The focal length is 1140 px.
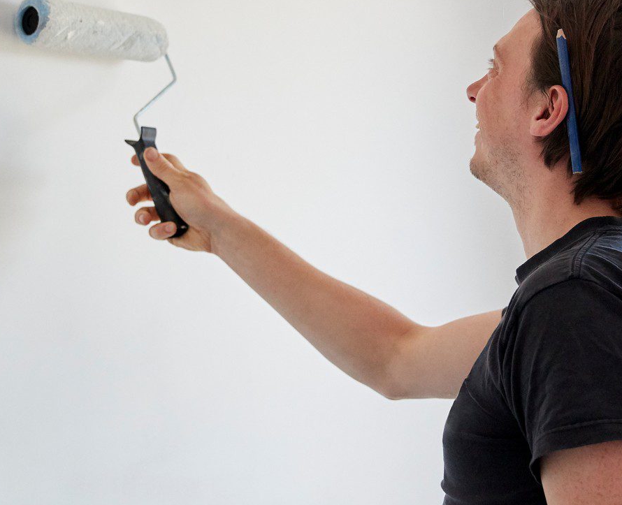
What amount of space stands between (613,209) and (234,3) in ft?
2.28

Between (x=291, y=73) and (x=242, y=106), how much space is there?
12 centimetres

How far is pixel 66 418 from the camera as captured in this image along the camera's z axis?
4.47ft

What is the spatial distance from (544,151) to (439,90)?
896 mm

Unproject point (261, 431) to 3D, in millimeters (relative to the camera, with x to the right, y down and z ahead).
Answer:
(-69, 251, 1616)

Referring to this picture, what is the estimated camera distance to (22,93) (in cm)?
133

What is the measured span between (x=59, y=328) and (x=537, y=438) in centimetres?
69

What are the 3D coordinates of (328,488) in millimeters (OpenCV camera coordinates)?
(28, 355, 1724)

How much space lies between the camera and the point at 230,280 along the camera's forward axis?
1.58 meters

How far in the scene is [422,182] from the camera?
196cm

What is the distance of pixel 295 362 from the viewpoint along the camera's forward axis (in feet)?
5.49

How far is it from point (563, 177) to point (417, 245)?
32.7 inches

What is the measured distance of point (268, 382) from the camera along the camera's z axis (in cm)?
163

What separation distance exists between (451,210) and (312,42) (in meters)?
0.47

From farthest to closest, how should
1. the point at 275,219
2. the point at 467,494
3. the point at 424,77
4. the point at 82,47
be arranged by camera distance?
1. the point at 424,77
2. the point at 275,219
3. the point at 82,47
4. the point at 467,494

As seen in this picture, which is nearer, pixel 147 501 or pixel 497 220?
pixel 147 501

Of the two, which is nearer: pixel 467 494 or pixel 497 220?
pixel 467 494

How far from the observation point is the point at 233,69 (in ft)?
5.25

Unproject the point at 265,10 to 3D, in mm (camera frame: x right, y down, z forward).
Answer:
(-63, -345, 1650)

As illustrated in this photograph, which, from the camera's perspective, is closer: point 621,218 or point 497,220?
point 621,218

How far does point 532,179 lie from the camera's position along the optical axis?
1148 millimetres

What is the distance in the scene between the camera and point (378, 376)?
1.42 m

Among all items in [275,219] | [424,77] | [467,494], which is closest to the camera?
[467,494]
